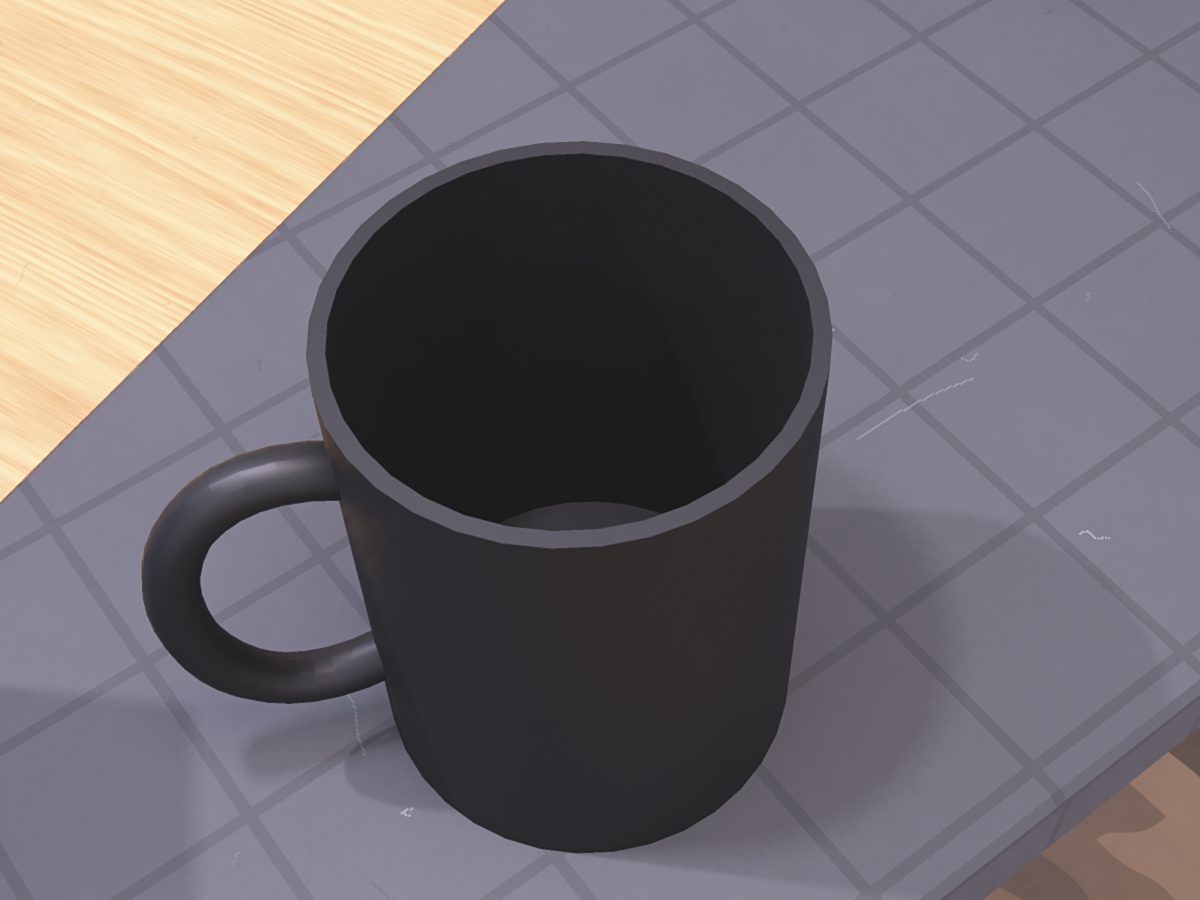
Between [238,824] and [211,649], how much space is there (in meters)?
0.052

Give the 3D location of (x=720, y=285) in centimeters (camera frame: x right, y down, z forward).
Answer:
(2.1, -2.9, 31.6)

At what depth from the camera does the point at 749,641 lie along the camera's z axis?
303mm

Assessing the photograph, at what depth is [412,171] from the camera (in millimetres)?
455

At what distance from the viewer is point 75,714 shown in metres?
0.366

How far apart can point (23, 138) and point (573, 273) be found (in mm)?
206

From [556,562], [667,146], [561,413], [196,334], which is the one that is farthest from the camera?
[667,146]

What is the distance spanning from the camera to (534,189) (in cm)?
30.9

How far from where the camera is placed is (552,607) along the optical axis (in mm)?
270

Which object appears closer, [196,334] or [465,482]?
[465,482]

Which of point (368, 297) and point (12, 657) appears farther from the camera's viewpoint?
point (12, 657)

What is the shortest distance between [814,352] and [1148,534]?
14.3 centimetres

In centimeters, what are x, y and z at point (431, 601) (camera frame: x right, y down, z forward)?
(-2.7, 2.4, 28.1)

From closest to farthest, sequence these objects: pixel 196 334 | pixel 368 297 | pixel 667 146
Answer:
pixel 368 297
pixel 196 334
pixel 667 146

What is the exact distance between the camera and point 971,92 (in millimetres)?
467

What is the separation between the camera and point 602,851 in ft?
1.131

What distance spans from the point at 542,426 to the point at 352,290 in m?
0.080

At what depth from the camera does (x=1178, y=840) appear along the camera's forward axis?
4.344ft

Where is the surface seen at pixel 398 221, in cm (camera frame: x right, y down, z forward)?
(-3.4, -3.8, 29.8)

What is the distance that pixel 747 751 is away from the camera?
1.118ft

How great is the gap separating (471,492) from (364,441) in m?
0.058

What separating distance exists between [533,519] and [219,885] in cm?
10.1

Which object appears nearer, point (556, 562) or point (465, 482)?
point (556, 562)
